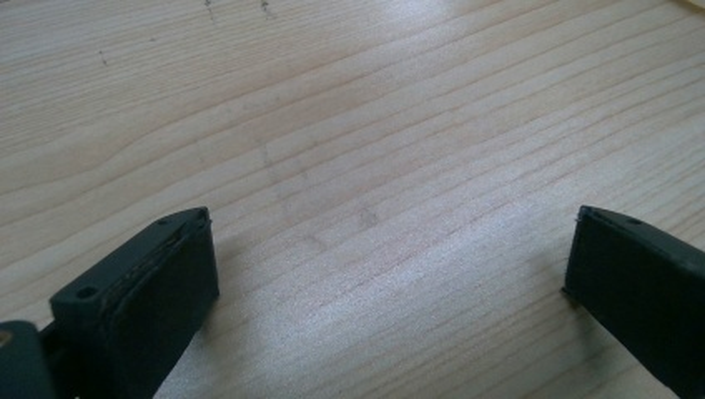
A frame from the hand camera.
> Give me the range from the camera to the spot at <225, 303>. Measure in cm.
approximately 9.6 centimetres
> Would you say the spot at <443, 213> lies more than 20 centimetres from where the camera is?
no
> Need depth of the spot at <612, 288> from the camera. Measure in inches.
approximately 2.9 inches
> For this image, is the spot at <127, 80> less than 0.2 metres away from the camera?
yes
